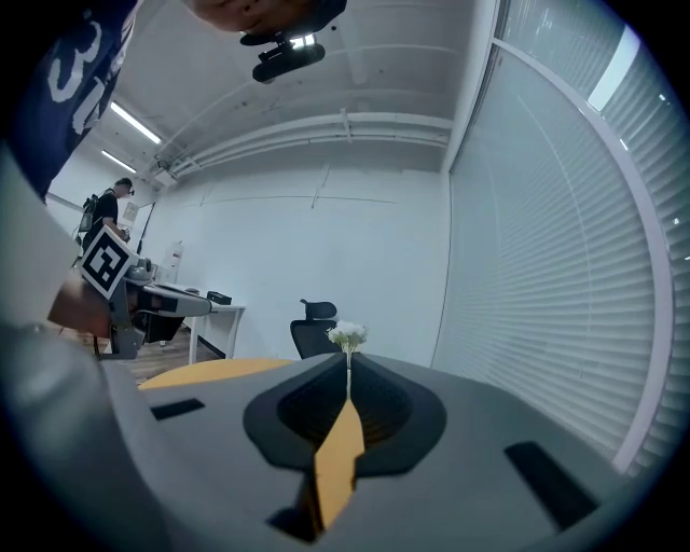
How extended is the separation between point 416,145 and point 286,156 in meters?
1.87

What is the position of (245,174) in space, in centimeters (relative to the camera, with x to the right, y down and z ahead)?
(-170.8, -169.8, 220.8)

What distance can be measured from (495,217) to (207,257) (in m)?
3.13

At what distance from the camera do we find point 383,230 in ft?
5.01

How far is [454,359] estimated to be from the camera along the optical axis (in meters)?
0.71

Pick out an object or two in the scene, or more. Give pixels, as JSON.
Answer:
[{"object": "person", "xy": [109, 210]}]

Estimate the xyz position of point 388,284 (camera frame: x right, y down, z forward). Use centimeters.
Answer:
(36.3, 7.5, 141.1)

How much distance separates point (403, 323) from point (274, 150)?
3126 mm

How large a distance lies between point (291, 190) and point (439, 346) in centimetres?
226.2

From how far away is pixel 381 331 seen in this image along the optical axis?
4.405 feet

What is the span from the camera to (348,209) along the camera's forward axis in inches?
65.48

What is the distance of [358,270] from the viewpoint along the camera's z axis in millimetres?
1502

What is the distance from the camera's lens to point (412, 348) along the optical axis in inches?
48.67

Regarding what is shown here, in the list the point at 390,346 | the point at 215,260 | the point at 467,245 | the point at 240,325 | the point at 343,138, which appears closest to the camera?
the point at 467,245

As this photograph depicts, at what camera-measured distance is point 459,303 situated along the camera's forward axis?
0.82 meters

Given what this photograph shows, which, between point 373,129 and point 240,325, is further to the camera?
point 240,325

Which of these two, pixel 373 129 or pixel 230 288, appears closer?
pixel 373 129

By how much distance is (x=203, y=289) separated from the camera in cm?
191.9
